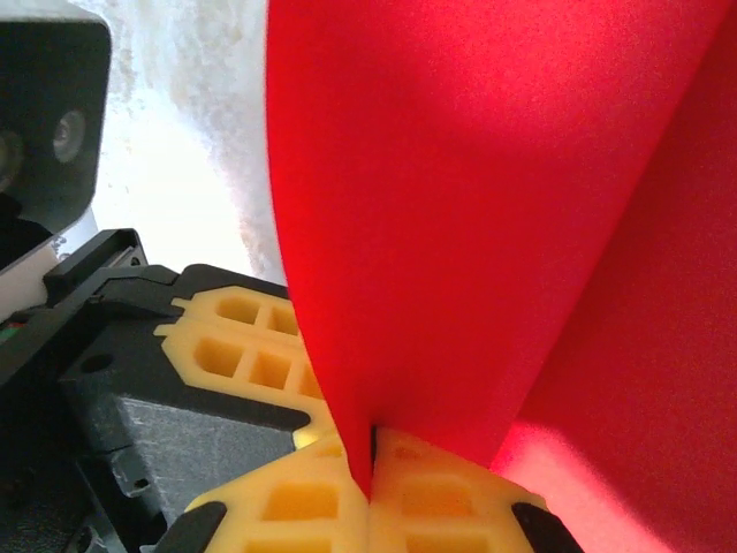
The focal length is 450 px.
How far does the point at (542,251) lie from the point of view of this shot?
roughly 7.4 cm
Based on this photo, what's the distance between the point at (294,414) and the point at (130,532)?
roughly 6.1 cm
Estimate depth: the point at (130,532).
roughly 11.2 cm
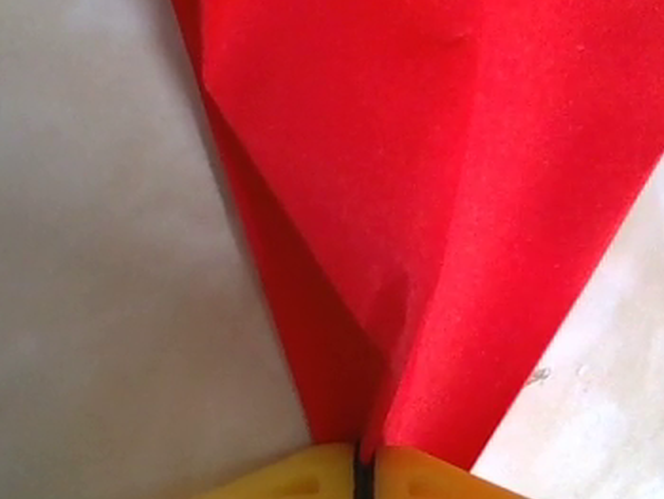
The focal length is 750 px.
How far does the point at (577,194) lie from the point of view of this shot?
roughly 9.4 cm
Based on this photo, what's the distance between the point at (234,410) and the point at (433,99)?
roughly 4.0 cm
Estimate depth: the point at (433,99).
roughly 7.7 cm
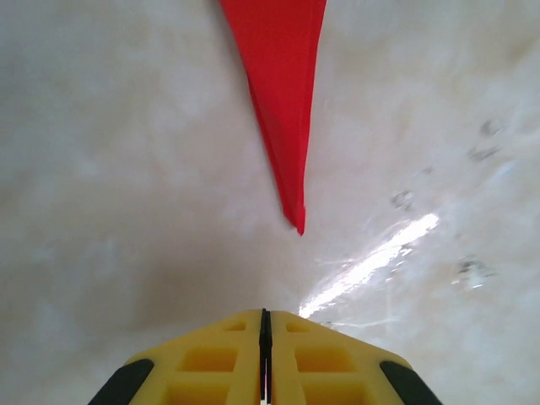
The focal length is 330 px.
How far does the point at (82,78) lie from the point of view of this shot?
roughly 11.0 cm
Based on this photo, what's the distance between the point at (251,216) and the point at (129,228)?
roughly 4.2 cm
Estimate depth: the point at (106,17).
roughly 11.0 cm
